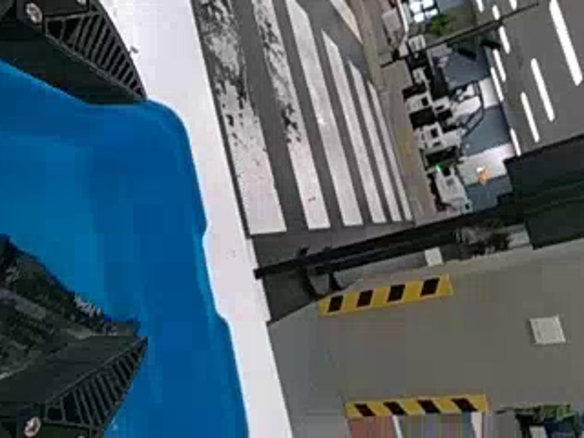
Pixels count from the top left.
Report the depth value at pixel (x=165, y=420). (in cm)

Around 35.2 cm.

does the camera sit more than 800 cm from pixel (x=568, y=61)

No.

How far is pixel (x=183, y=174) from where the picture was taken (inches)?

About 14.5 in from the camera.

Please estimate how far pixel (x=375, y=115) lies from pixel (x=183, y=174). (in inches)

Around 219.8 in.

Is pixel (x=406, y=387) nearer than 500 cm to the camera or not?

Yes.

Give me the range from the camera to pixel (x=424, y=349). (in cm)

Around 213.3 cm.

